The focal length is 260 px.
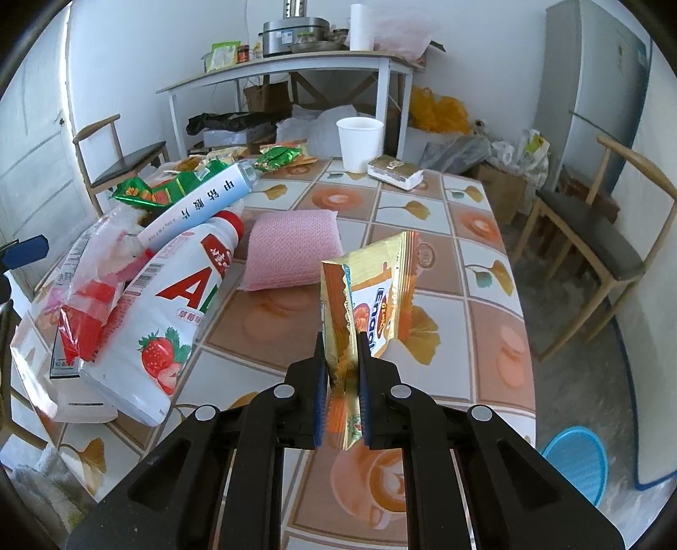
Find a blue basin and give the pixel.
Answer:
(580, 466)

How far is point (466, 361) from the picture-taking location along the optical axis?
182 mm

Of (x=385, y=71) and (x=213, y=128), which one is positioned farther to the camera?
(x=213, y=128)

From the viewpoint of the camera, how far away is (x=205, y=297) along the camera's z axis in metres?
0.163

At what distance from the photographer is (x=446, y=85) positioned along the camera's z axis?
1.362 m

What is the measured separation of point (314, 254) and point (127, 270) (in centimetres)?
17.6

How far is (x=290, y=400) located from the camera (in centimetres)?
7.3

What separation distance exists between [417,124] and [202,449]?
1.675m

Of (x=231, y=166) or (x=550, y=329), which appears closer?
(x=231, y=166)

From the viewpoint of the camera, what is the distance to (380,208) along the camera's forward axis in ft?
1.098

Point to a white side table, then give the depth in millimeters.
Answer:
(287, 68), 686 millimeters

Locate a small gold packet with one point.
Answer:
[394, 171]

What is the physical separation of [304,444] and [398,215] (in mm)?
302

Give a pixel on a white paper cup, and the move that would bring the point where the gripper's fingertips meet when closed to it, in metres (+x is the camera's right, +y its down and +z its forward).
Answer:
(360, 144), offset (0.020, -0.252, 0.244)

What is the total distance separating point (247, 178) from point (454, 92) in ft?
6.237

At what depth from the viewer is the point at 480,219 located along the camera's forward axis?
0.338 meters

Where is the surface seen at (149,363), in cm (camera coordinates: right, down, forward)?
(-10.6, 4.4, 10.7)

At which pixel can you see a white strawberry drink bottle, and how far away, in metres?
(169, 322), 0.128 metres

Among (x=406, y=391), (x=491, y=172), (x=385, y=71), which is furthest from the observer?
(x=491, y=172)

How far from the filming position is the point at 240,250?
10.11 inches

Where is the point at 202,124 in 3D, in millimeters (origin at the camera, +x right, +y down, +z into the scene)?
(-788, -856, 1083)

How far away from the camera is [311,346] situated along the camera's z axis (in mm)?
187

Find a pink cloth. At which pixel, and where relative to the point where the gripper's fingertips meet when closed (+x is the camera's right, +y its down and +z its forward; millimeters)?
[291, 250], offset (-47, -63, 84)
